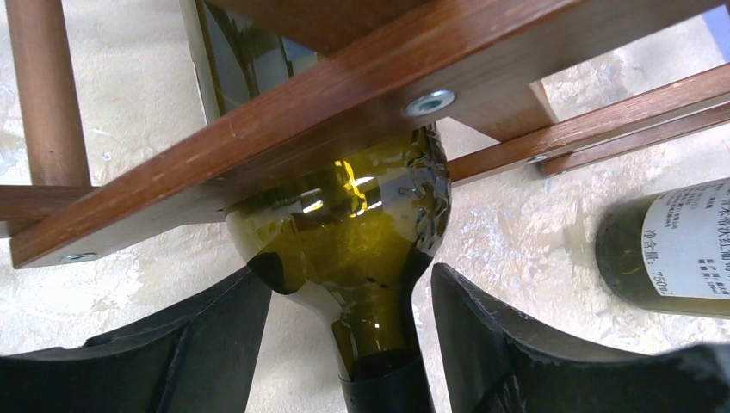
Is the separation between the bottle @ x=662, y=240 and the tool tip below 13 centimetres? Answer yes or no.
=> no
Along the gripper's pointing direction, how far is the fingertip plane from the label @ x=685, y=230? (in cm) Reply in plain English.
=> That'd be 3.5 centimetres.
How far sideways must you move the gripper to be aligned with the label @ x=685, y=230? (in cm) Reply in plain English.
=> Should be 16.6 centimetres to the right.
